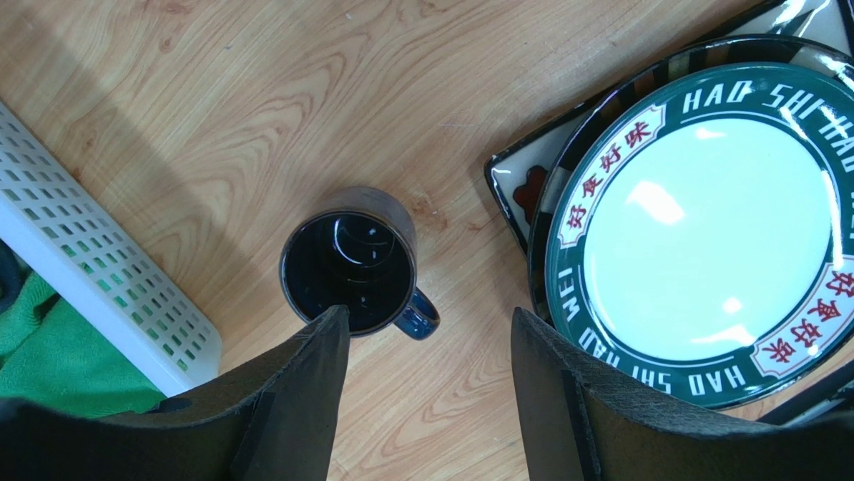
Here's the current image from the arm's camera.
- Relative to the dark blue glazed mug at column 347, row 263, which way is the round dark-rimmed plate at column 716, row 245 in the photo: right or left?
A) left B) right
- B) right
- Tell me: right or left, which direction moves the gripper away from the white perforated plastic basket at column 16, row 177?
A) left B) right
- B) right
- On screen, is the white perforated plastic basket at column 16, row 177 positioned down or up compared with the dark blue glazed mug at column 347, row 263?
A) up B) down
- A) up
